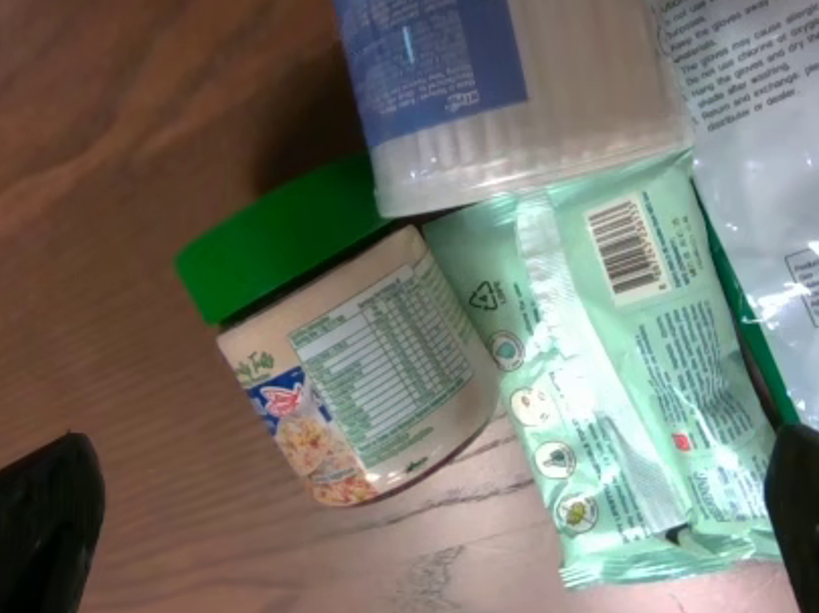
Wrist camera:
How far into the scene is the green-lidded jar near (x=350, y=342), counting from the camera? 16.5cm
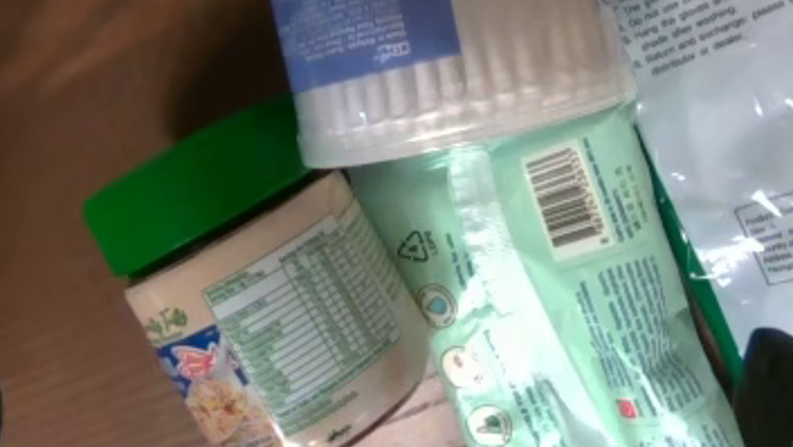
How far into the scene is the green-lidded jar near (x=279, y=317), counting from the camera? 17.0cm
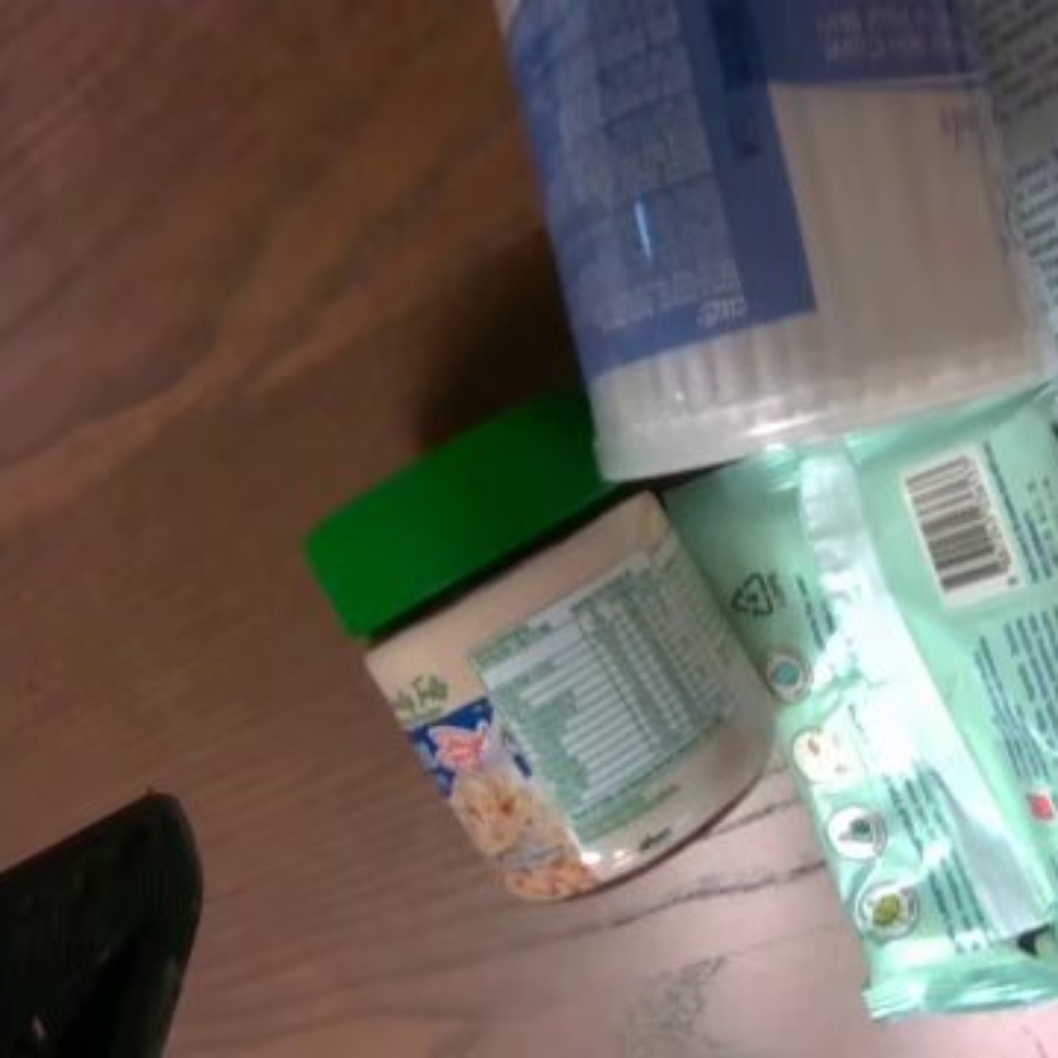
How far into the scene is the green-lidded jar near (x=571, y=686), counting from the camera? 16.5cm
